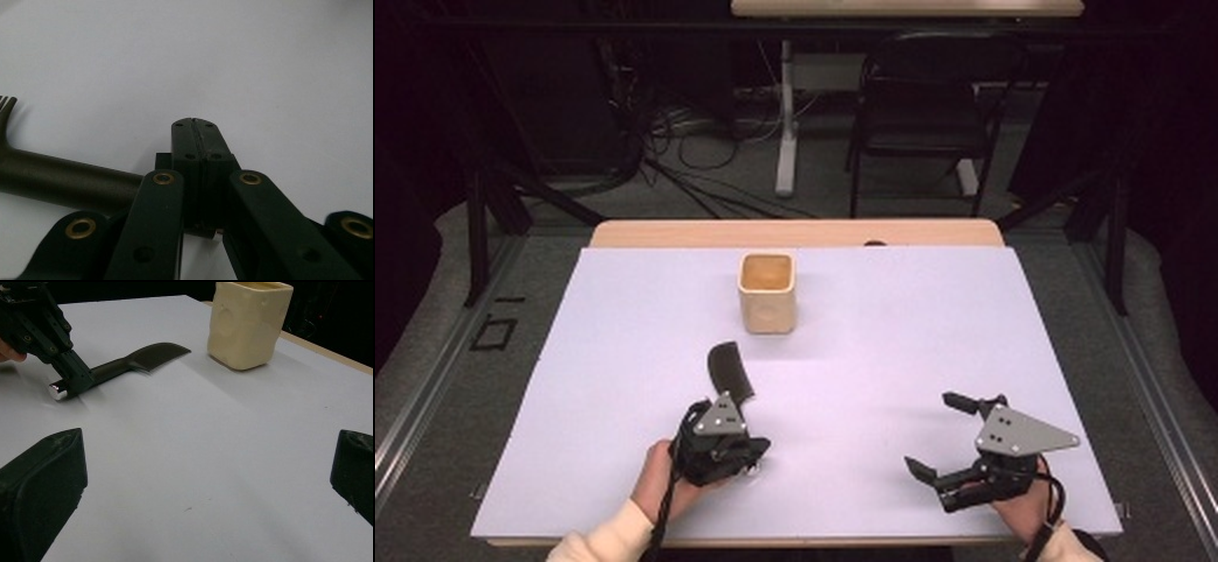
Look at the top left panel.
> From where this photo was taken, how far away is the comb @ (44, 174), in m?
0.096 meters
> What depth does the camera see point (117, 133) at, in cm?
12.6 centimeters
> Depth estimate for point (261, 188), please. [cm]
7.0 centimeters
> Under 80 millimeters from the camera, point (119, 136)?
no
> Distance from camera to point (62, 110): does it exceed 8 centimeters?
yes
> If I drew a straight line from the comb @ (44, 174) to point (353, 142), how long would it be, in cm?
15.4 centimeters
